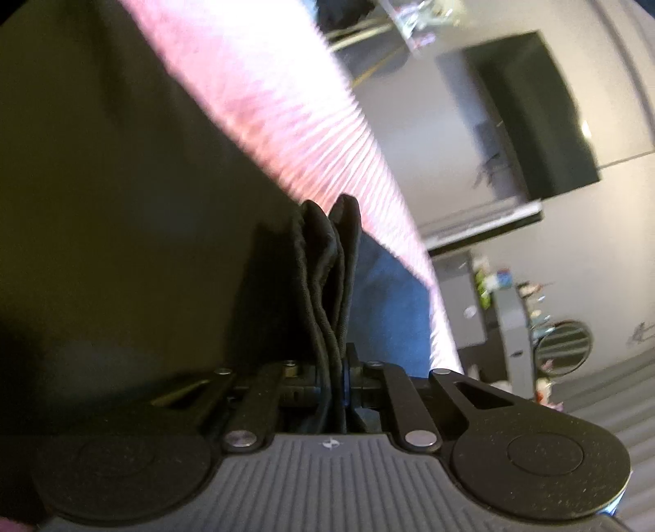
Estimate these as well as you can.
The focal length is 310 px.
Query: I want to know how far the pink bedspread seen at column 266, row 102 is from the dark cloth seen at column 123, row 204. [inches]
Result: About 7 in.
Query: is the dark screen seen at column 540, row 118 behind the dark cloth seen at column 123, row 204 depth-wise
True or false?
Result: True.
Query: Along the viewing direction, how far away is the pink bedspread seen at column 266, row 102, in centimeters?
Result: About 24 cm.
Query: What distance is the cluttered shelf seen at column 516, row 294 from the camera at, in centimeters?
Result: About 164 cm.
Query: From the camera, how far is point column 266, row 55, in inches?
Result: About 11 in.
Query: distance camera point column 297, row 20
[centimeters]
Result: About 40 cm.
